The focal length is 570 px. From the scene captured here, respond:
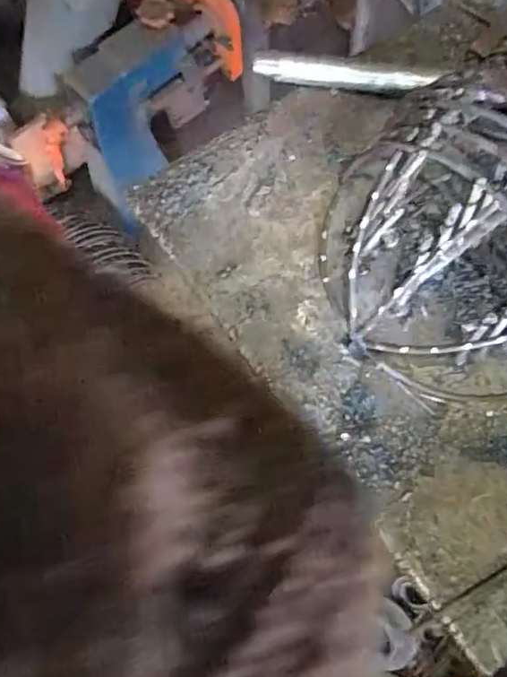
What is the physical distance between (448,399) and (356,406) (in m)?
0.068

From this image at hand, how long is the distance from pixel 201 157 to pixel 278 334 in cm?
16.7

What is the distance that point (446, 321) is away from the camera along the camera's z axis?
0.429m

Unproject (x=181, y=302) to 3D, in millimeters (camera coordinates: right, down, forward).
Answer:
(-51, -26, 431)

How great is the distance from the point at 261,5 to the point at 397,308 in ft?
3.631

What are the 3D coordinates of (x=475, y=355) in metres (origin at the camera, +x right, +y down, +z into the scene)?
(0.166, 0.013, 0.417)

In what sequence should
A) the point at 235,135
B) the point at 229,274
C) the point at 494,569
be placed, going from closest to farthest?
the point at 494,569, the point at 229,274, the point at 235,135

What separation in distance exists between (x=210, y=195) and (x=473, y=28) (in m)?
0.292

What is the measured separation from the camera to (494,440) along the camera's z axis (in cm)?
39.9

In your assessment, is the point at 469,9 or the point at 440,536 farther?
the point at 469,9

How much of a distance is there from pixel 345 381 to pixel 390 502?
0.089 m

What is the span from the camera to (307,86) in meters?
0.490

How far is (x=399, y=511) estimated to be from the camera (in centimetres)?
38.1

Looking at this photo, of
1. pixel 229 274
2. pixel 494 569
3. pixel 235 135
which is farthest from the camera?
pixel 235 135

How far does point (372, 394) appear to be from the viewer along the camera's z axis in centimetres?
40.9

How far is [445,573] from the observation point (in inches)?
14.50

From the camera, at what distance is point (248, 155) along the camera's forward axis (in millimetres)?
474

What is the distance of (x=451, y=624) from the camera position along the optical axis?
35.9cm

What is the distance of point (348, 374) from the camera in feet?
1.355

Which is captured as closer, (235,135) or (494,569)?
(494,569)

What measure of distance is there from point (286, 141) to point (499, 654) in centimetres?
40.3

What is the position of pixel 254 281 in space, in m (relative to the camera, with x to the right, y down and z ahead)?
(0.003, -0.043, 0.436)

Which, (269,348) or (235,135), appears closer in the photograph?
(269,348)
